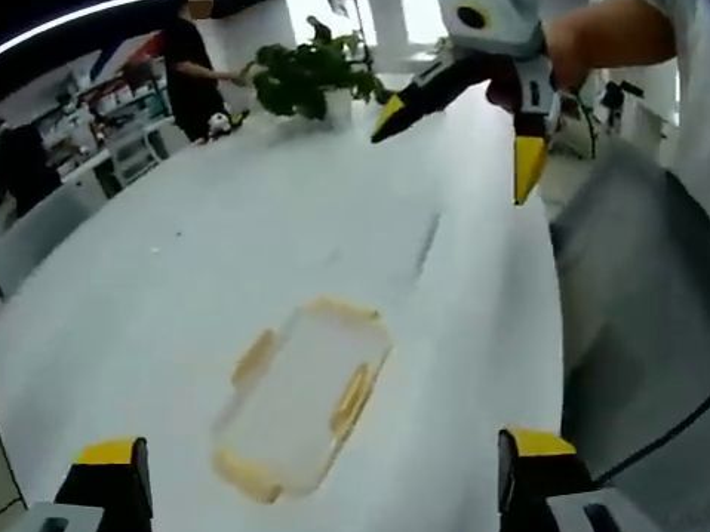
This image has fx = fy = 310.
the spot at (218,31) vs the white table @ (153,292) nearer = The white table @ (153,292).
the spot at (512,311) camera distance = 298 millimeters.
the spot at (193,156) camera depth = 908 millimeters.
